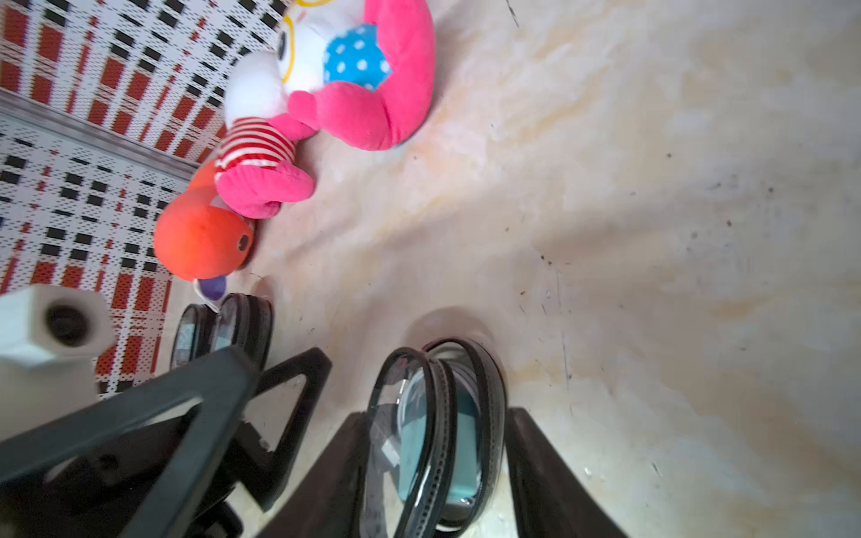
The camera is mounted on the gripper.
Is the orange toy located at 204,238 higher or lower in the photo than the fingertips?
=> Higher
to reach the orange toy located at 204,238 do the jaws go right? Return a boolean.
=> False
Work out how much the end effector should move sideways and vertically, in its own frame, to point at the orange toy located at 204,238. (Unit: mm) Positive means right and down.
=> -266, 41
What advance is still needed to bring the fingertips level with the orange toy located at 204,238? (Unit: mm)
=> 257
